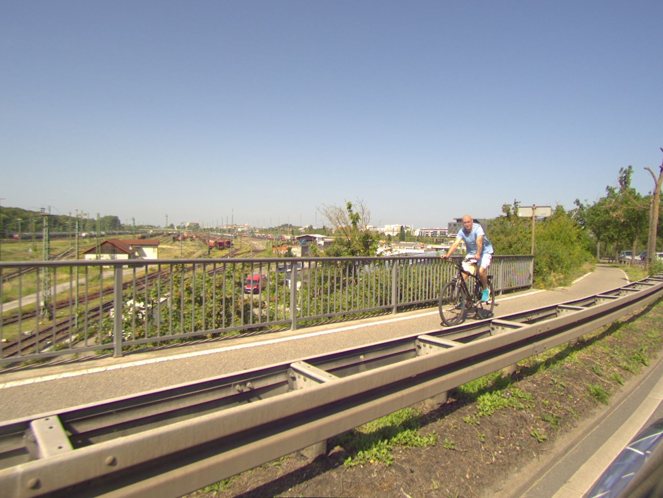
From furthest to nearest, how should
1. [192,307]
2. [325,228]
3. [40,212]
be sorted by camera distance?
[40,212] > [325,228] > [192,307]

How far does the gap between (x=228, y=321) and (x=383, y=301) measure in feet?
111

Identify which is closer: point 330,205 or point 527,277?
point 527,277

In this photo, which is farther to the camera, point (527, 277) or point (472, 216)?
point (527, 277)

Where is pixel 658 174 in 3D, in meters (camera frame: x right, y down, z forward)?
(13.08, -2.86, 17.19)

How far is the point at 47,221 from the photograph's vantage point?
40831mm

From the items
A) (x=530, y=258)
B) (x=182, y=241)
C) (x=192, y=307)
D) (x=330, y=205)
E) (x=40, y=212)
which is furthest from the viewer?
(x=182, y=241)

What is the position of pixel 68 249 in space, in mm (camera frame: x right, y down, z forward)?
(-26846, 74, 40558)

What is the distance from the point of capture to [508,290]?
37.2 feet

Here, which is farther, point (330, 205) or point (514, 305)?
point (330, 205)

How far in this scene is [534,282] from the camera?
43.4 feet

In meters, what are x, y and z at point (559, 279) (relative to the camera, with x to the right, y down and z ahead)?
(7.53, 0.97, 14.08)

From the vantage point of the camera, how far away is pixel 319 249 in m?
16.1

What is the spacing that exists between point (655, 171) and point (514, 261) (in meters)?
9.14

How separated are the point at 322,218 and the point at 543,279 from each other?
312 inches

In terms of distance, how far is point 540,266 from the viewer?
44.0 ft

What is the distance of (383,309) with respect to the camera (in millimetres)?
8123

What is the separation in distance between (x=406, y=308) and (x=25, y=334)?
133 ft

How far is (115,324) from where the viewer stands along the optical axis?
28410mm

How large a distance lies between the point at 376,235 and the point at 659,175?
38.7 feet

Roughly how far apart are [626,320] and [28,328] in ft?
148

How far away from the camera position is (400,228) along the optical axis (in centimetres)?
1661

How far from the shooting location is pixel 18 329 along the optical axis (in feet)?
120
